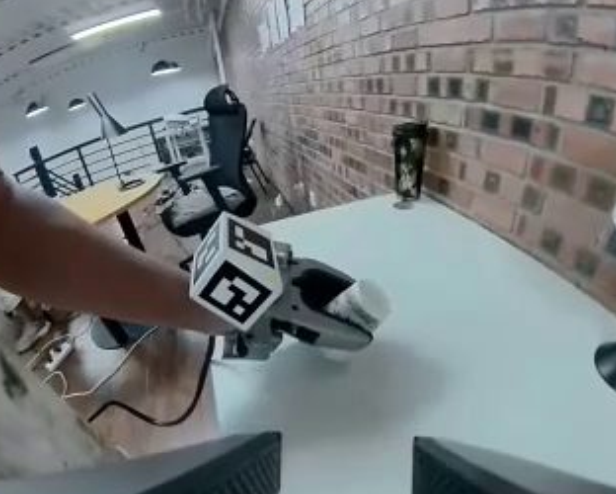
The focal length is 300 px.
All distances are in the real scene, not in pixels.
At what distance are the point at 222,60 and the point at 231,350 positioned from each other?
539.0 cm

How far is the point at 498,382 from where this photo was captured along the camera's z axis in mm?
294

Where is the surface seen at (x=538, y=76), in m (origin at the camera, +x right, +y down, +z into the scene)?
(0.379, -0.312, 0.399)

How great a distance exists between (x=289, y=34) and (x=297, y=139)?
65.0 centimetres

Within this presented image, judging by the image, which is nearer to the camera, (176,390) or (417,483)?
(417,483)

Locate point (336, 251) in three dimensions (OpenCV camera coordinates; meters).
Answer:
(0.059, 0.010, 0.616)

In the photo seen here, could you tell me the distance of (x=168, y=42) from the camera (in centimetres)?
421.4

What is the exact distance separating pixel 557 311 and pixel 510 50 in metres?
0.477

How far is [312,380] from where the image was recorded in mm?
351

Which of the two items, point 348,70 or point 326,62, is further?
point 326,62

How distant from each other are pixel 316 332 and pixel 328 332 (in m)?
0.012

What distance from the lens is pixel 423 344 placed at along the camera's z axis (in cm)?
37.0

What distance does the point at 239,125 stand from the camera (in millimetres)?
1765

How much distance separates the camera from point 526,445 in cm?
21.9

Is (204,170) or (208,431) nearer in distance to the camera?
(208,431)

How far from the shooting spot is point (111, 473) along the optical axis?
0.064 metres

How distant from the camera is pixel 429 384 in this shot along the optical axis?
315mm
